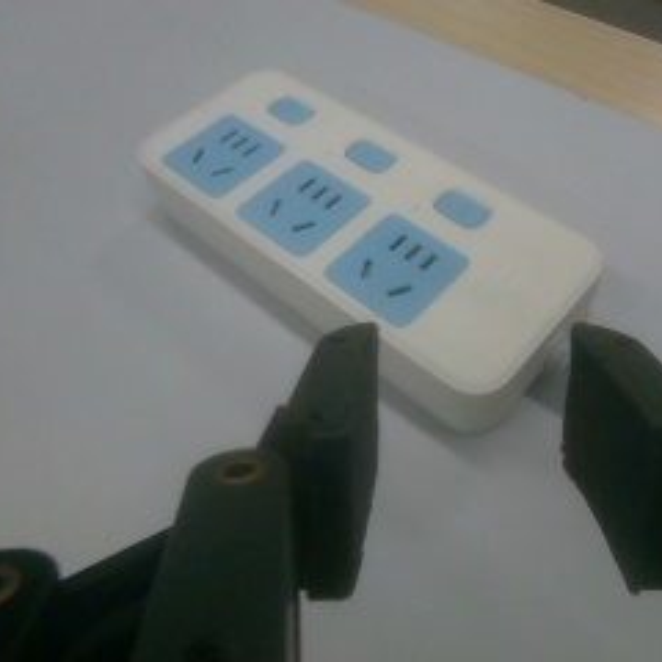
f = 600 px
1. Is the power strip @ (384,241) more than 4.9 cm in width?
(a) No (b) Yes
(b) Yes
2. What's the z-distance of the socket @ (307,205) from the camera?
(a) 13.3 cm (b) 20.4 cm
(b) 20.4 cm
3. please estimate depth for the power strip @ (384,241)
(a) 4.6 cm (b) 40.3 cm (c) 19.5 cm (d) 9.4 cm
(c) 19.5 cm
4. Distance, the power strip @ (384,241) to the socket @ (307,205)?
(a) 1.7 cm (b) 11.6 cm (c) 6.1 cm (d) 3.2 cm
(d) 3.2 cm
